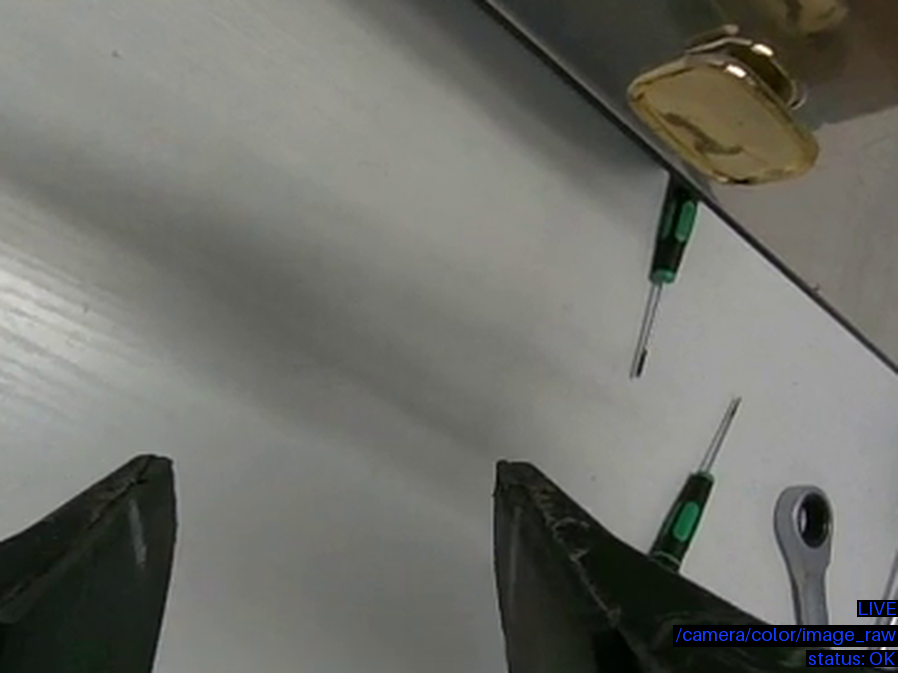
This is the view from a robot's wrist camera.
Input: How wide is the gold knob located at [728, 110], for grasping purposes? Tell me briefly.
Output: Something like 1.1 in.
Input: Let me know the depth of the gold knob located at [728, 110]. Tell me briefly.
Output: Roughly 7.4 in.
